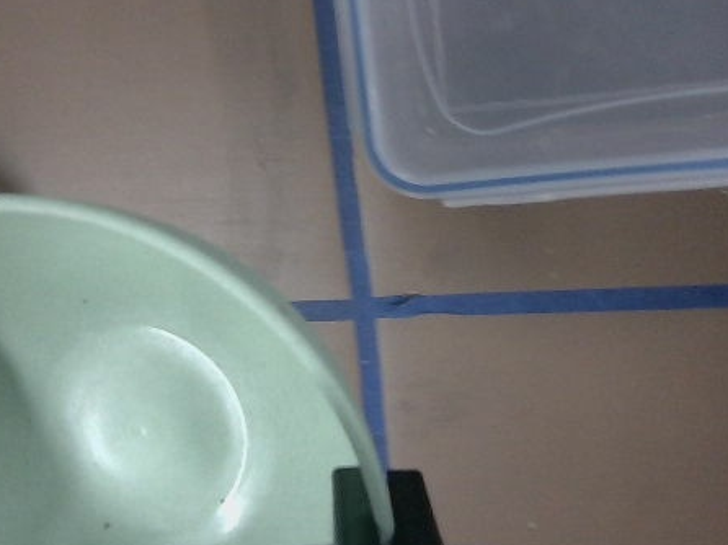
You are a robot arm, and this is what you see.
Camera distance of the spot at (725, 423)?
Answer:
0.324 meters
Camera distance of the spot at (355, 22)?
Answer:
0.229 meters
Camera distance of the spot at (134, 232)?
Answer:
0.146 meters
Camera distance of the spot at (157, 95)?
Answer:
0.326 meters
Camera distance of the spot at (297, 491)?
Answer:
0.179 meters
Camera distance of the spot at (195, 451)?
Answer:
0.195 meters
